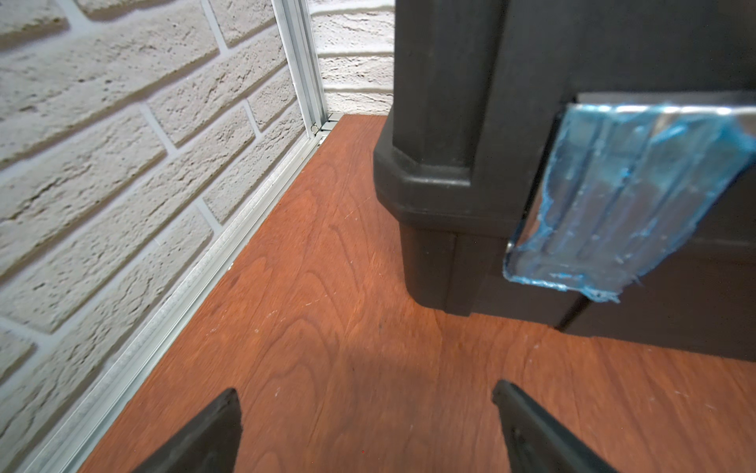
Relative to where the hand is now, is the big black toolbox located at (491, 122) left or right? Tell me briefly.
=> Right, as far as I can tell.
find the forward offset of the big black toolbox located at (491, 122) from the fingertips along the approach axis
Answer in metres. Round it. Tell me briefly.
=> Still 0.02 meters.
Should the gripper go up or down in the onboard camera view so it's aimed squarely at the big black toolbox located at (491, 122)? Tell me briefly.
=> Up in the wrist-cam view.
